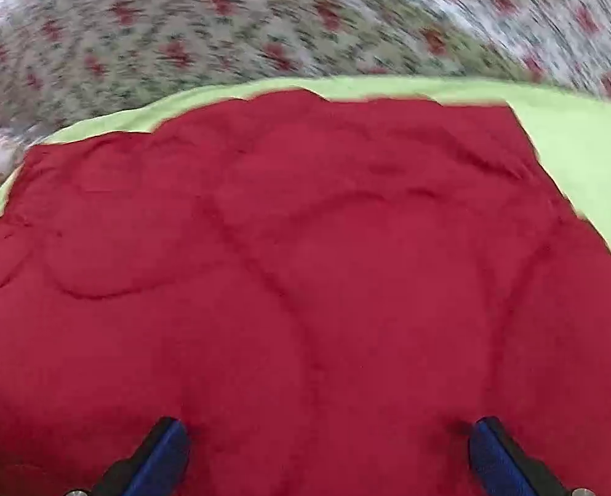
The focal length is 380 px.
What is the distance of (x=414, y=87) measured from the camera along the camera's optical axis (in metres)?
0.46

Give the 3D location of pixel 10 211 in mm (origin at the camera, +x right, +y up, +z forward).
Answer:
(-259, 46, 261)

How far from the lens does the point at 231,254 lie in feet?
0.54

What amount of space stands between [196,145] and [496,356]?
0.730 ft

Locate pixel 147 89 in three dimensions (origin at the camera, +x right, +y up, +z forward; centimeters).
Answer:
(-23.9, 25.1, 51.2)

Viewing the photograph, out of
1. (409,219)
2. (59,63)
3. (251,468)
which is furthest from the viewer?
(59,63)

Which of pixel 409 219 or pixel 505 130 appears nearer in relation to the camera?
pixel 409 219

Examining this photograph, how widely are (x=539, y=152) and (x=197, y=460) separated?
419mm

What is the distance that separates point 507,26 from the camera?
408 mm

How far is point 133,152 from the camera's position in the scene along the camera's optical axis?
0.28 m

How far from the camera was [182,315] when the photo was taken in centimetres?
14.6

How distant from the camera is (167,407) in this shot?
122 mm

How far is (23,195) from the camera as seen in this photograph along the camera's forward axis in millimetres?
260

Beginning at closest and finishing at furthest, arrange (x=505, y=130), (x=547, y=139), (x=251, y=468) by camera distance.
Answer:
(x=251, y=468)
(x=505, y=130)
(x=547, y=139)

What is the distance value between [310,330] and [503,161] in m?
0.15

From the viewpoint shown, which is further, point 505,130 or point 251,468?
point 505,130

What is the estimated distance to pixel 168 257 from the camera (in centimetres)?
16.9

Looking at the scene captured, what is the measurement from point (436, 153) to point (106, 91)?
1.762 feet

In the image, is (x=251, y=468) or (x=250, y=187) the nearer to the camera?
(x=251, y=468)

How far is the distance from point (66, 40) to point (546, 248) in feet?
2.17

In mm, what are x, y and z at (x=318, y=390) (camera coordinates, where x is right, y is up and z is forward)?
(4, -47, 120)

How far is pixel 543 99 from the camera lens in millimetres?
425

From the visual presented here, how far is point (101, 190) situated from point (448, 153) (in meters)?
0.23
